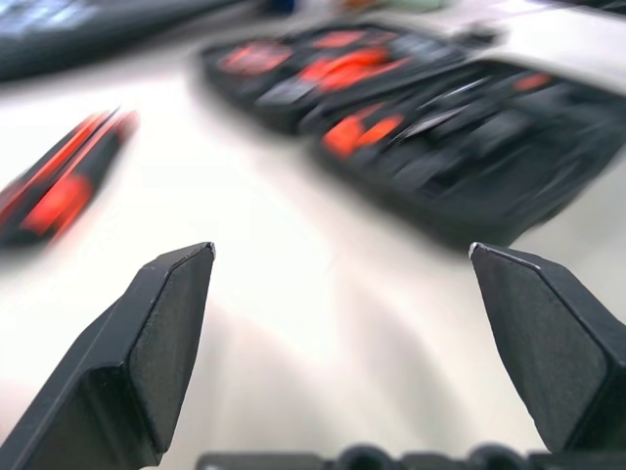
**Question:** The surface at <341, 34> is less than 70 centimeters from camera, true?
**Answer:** Yes.

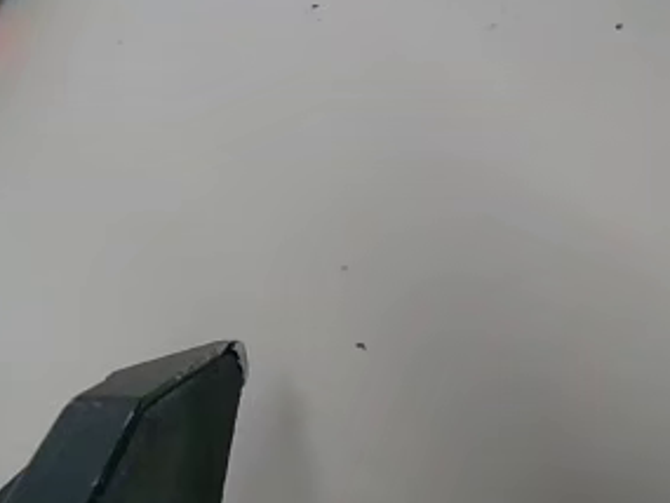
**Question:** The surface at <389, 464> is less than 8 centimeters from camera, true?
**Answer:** No.

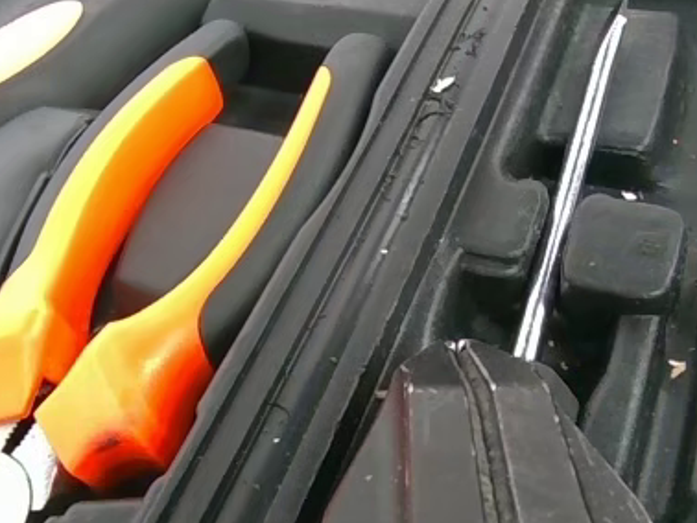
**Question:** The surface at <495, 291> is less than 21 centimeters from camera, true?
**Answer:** Yes.

